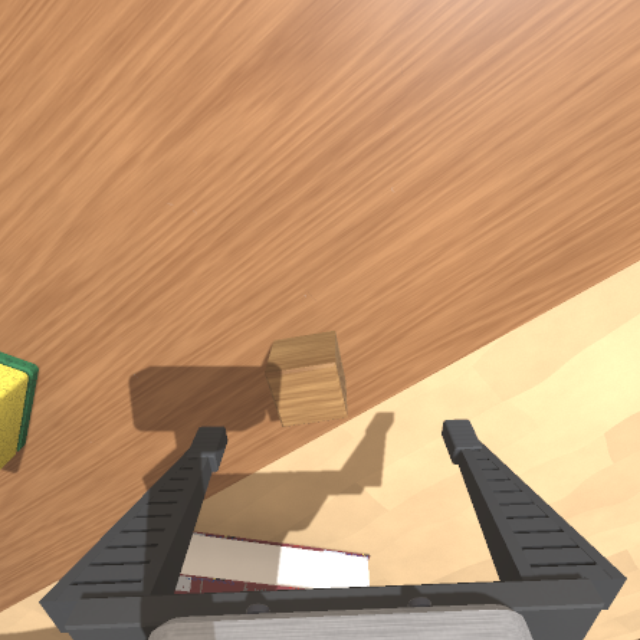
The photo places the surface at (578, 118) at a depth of 0.13 metres.
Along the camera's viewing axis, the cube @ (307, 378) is 0.15 metres out.
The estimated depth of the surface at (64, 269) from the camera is 0.17 metres.
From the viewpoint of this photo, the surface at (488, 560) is 0.25 metres away.
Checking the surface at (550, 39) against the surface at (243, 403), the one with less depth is the surface at (550, 39).
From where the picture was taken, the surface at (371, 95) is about 0.13 metres away.
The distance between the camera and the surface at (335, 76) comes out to 0.13 metres.
